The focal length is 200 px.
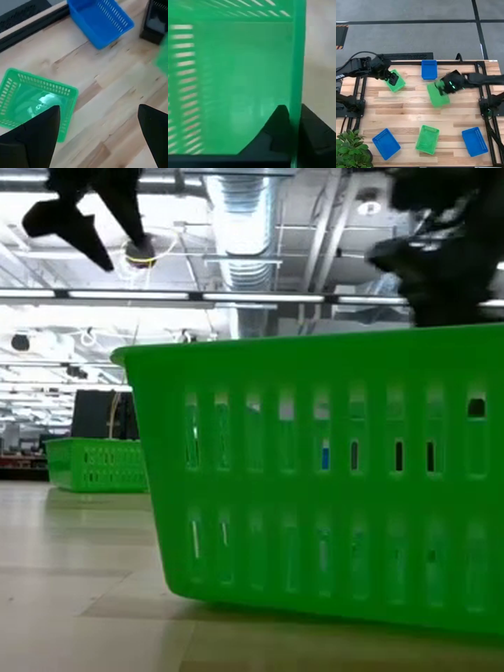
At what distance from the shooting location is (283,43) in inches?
6.04

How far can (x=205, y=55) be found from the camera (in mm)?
178

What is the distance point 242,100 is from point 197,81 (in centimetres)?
4.4

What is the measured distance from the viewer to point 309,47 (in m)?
0.23

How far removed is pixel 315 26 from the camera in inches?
9.03

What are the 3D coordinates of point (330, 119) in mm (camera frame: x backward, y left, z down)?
(-221, -88, 39)

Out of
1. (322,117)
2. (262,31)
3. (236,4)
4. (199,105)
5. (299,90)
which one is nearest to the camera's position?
(299,90)

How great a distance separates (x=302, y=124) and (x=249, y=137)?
4.17 inches

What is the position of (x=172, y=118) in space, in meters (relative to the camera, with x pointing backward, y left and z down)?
(-0.168, 0.063, 0.028)

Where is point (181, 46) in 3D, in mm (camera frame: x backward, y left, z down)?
(-168, 57, -31)

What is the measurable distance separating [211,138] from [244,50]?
0.09 m

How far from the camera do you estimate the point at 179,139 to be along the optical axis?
17.3 centimetres

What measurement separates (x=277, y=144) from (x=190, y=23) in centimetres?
14.1

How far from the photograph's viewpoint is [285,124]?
0.08m

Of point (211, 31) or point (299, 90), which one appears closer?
point (299, 90)

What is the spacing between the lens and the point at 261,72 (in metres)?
0.16

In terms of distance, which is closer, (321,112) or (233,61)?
(233,61)

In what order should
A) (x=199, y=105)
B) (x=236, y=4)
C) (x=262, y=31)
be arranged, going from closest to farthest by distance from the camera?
(x=236, y=4)
(x=262, y=31)
(x=199, y=105)

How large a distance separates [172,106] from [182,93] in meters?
0.01

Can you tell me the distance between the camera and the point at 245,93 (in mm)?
172

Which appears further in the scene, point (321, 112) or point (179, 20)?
point (321, 112)

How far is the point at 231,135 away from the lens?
184 millimetres
